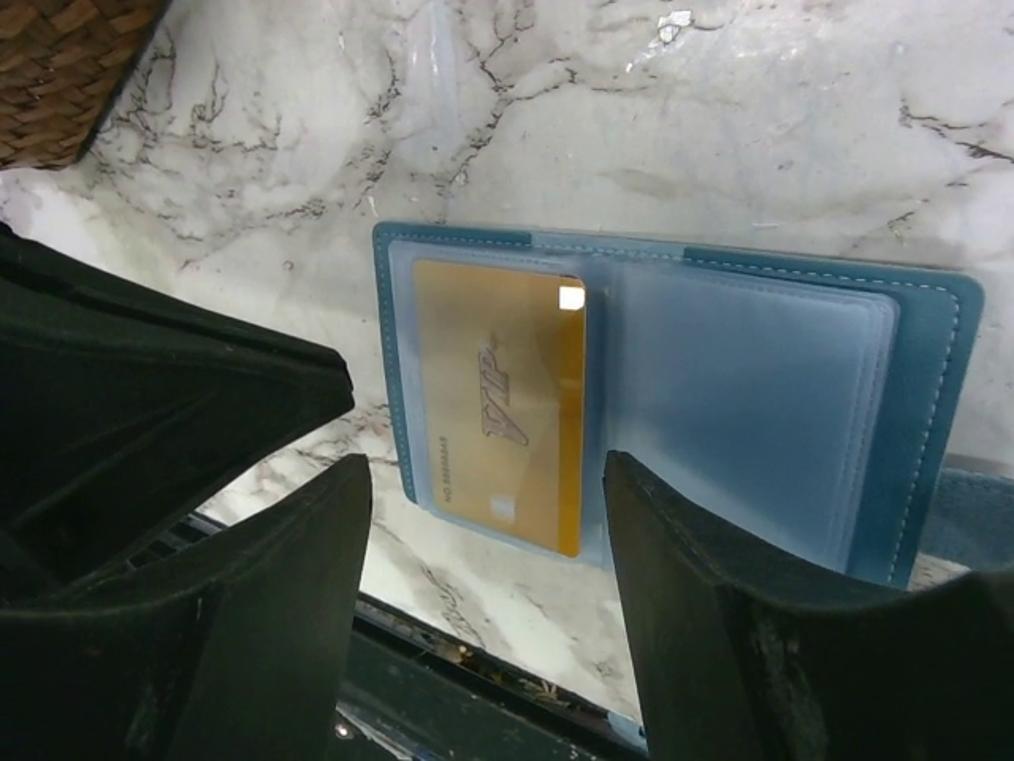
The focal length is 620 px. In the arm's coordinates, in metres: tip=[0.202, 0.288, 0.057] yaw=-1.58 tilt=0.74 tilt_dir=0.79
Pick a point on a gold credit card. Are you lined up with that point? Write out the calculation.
Gold credit card: pixel (501, 332)
Where the gripper would land if it went straight down: (549, 419)
Error right in the image ≈ -0.015 m
Error up in the image ≈ 0.024 m
Image right, in the arm's axes = (cos(yaw), sin(yaw)) = (cos(-1.58), sin(-1.58)) = (-0.009, -1.000)
Image up, in the arm's axes = (-sin(yaw), cos(yaw)) = (1.000, -0.009)
Move = error right · image right + error up · image up = -0.015 · (-0.009, -1.000) + 0.024 · (1.000, -0.009) = (0.024, 0.015) m
Target = tip + move = (0.202, 0.288) + (0.024, 0.015) = (0.226, 0.303) m
Distance to move = √(0.024² + 0.015²) = 0.028 m
Lined up (within 0.02 m)? 0.028 ≥ 0.02, so no
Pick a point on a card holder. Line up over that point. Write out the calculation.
Card holder: pixel (748, 373)
Where the gripper would land if it went straight down: (549, 419)
Error right in the image ≈ 0.051 m
Error up in the image ≈ 0.024 m
Image right, in the arm's axes = (cos(yaw), sin(yaw)) = (cos(-1.58), sin(-1.58)) = (-0.009, -1.000)
Image up, in the arm's axes = (-sin(yaw), cos(yaw)) = (1.000, -0.009)
Move = error right · image right + error up · image up = 0.051 · (-0.009, -1.000) + 0.024 · (1.000, -0.009) = (0.024, -0.051) m
Target = tip + move = (0.202, 0.288) + (0.024, -0.051) = (0.226, 0.237) m
Distance to move = √(0.024² + (-0.051)²) = 0.056 m
Lined up already (within 0.02 m)? 0.056 ≥ 0.02, so no
